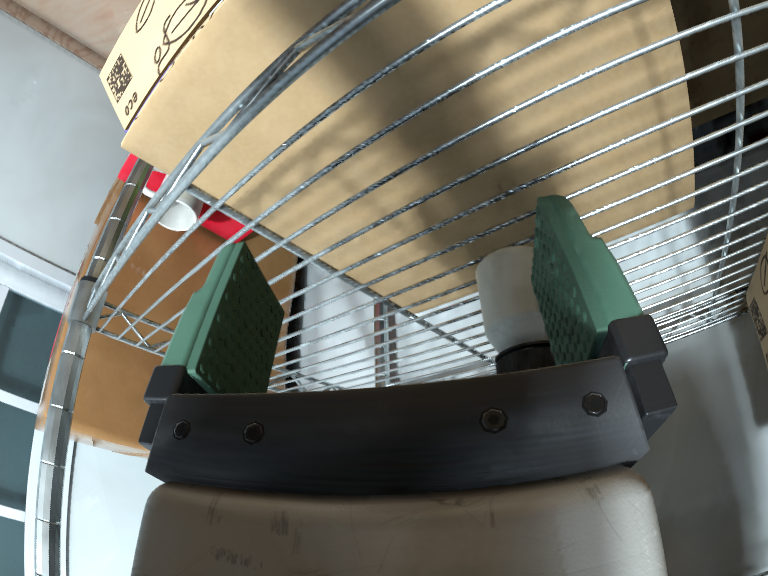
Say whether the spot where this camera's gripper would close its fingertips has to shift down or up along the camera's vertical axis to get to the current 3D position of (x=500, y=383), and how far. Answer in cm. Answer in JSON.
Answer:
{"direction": "down", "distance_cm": 2.6}

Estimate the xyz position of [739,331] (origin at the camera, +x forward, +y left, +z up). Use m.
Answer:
(0.349, -0.455, -0.056)

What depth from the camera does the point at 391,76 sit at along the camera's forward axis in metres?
0.241

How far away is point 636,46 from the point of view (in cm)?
20.1

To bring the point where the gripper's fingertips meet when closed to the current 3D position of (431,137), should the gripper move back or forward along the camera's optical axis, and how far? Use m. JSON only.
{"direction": "forward", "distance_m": 0.159}

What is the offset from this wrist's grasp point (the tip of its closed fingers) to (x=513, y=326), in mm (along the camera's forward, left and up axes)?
(55, -61, -28)

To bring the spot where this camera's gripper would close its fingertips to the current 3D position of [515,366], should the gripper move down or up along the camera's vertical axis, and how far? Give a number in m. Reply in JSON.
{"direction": "down", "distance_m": 0.047}

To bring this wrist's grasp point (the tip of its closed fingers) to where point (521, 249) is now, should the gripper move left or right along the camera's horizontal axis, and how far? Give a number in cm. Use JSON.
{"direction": "right", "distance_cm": 7.1}

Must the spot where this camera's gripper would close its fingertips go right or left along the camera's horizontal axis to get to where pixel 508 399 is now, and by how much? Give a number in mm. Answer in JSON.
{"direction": "right", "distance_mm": 17}

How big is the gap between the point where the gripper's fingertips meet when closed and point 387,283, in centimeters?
35.2

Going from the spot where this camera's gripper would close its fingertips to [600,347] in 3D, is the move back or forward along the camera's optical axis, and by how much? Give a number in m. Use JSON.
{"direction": "back", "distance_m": 0.053}

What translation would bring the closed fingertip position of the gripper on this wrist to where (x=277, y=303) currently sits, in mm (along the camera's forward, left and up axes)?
(13, 44, -15)

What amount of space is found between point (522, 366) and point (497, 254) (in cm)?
6.4

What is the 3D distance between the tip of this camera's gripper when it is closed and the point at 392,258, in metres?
0.306

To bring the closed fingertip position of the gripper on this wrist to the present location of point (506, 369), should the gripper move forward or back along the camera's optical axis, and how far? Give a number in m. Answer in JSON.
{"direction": "forward", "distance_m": 0.052}

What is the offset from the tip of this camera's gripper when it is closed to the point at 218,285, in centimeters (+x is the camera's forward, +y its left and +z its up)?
(-2.0, 5.4, -0.8)

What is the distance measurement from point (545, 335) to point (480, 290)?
0.046 meters

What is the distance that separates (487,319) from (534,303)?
27mm

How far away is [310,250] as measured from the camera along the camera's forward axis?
418 millimetres

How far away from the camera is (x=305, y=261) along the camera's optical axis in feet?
0.713
